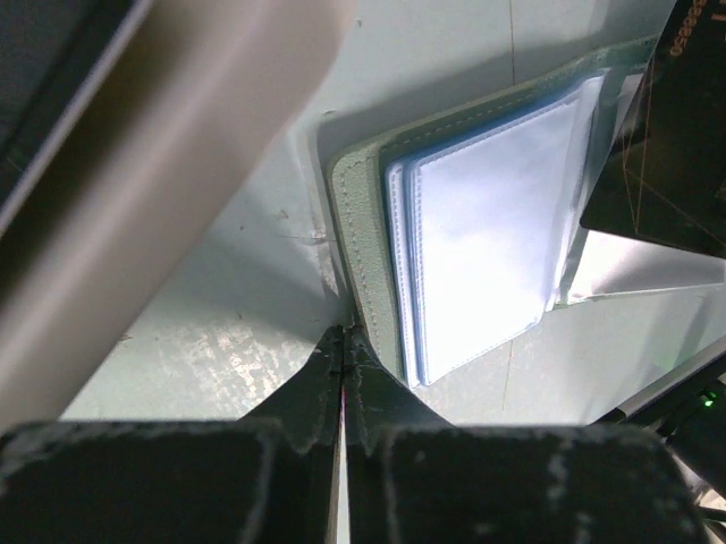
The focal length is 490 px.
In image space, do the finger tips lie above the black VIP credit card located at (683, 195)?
no
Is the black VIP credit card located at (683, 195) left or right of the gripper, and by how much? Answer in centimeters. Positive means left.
-9.8
